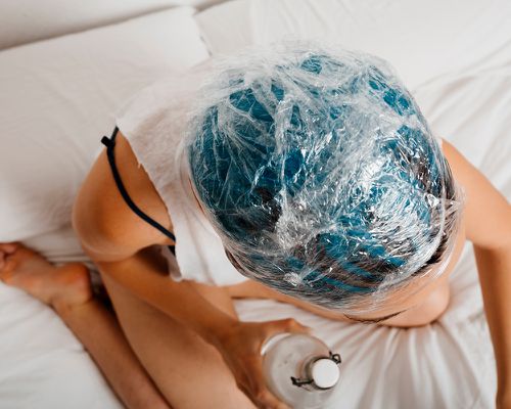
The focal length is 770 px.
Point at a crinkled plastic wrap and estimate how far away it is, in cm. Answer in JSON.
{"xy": [323, 175], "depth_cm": 54.0}
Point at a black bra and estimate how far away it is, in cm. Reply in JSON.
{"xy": [125, 192], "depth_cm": 69.9}
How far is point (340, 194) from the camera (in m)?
0.539
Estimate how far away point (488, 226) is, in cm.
71.2
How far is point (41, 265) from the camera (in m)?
0.903
